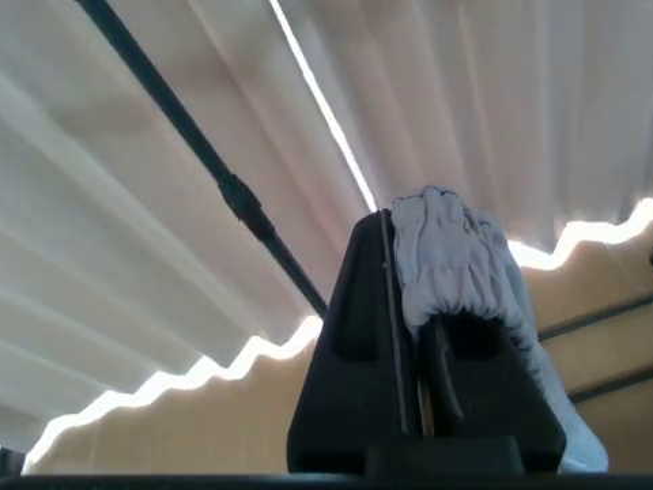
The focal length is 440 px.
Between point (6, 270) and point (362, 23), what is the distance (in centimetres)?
85.4

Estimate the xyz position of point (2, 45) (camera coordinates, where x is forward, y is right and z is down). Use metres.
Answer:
(0.628, -0.430, -0.266)

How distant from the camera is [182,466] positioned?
1.38m

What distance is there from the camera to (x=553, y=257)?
3.948ft

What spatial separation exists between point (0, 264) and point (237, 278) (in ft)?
1.53

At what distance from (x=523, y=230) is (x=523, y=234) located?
1.5cm

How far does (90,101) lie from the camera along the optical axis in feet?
2.32

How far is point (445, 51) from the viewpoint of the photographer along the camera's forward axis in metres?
0.72

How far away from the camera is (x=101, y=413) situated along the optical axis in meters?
1.62

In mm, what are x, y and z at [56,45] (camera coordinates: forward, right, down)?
(638, -368, -273)

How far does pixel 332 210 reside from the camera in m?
0.97

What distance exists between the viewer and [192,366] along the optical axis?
1.44 meters

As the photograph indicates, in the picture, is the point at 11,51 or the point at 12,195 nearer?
the point at 11,51

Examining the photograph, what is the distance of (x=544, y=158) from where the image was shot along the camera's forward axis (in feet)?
3.01

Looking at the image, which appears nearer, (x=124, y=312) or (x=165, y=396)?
(x=124, y=312)

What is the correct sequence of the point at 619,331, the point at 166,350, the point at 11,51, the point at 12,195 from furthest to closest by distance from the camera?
the point at 166,350 > the point at 619,331 > the point at 12,195 > the point at 11,51

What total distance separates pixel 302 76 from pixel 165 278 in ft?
1.93

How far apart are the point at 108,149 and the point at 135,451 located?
1.13 m

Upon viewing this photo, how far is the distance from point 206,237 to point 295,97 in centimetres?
37.2

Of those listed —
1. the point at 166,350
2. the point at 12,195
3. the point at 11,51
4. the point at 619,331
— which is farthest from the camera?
the point at 166,350

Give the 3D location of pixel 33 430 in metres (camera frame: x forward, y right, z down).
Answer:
(1.566, -0.977, 0.623)

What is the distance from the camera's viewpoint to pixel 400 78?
75.2 cm

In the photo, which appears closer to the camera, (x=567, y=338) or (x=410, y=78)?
(x=410, y=78)
